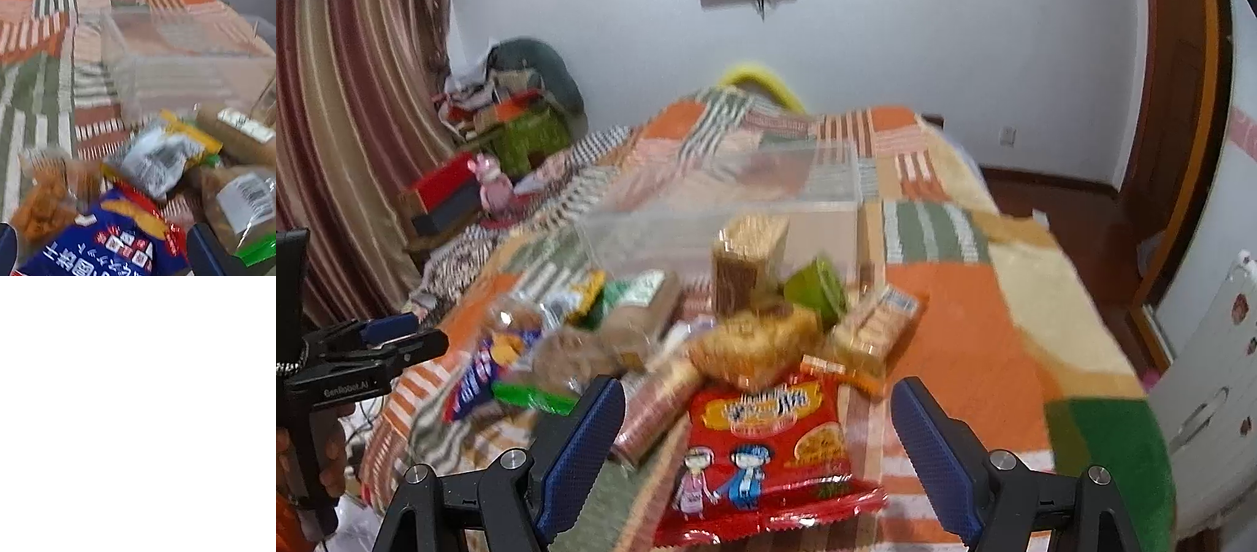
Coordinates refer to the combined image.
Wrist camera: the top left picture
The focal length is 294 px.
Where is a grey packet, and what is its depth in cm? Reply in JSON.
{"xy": [155, 159], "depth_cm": 21.6}
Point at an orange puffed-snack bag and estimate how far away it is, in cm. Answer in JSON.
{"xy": [46, 197], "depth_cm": 18.7}
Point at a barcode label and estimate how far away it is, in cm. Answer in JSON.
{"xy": [255, 206], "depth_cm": 15.5}
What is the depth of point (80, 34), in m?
0.51
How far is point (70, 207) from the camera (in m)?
0.19
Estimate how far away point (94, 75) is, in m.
0.37
